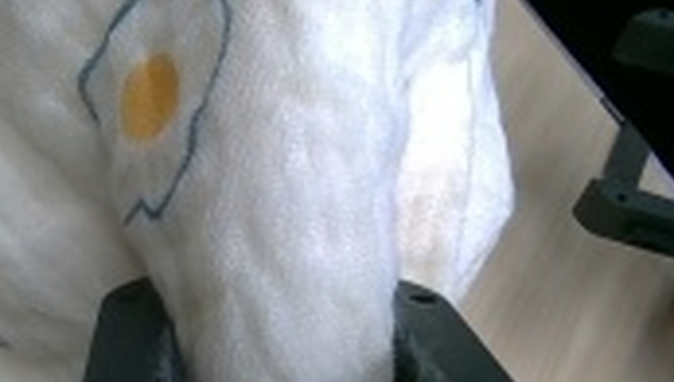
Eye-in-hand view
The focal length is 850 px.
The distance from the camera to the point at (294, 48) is 8.6 centimetres.
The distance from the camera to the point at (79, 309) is 10.6 centimetres.
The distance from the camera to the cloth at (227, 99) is 8.6 centimetres.
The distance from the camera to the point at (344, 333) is 8.6 centimetres.
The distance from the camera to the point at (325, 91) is 8.6 centimetres.
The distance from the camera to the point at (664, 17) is 36.9 centimetres.
